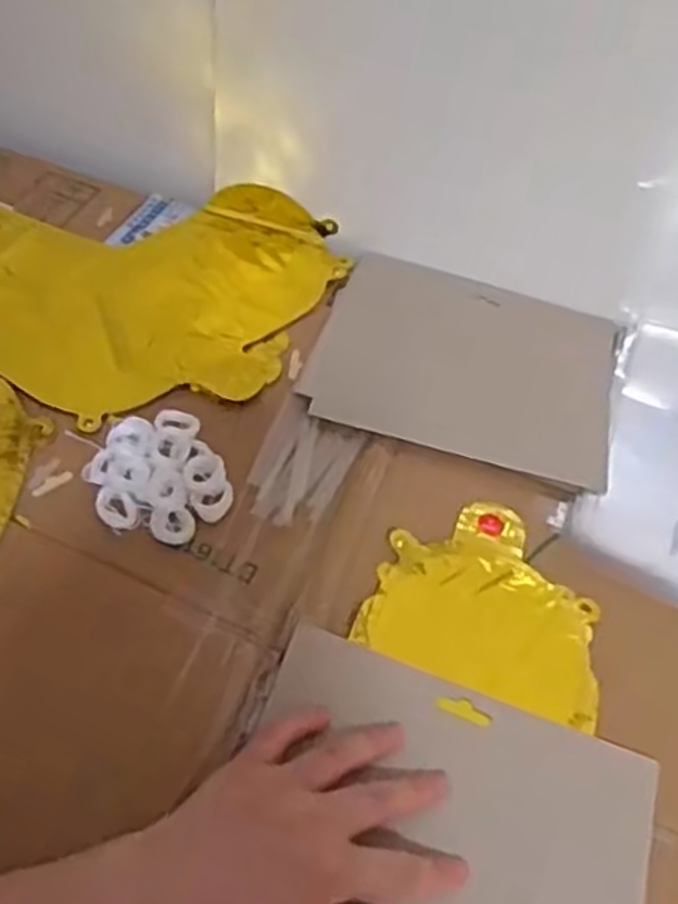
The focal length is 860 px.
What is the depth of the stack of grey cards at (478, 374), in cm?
60.5
